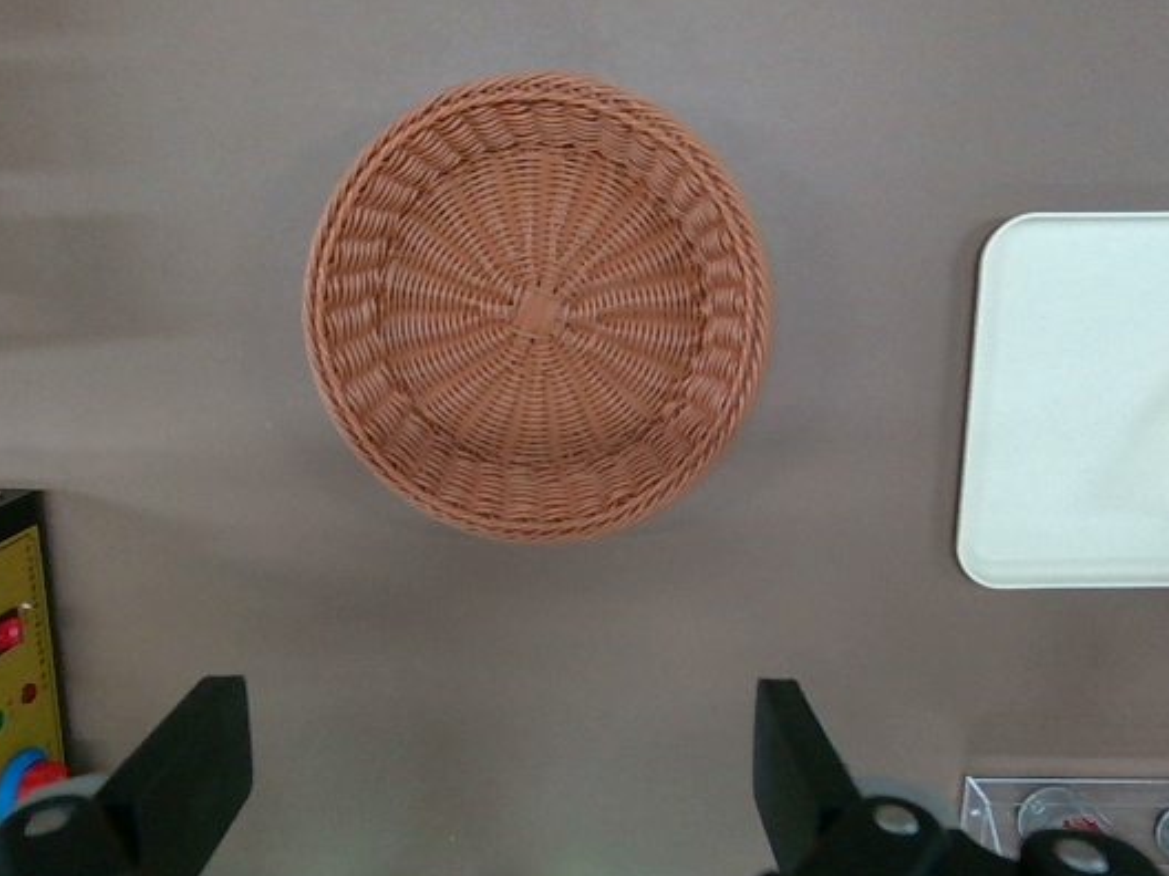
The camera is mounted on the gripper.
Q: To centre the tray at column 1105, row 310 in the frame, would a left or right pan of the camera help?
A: right
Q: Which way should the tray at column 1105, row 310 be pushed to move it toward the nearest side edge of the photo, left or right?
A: right
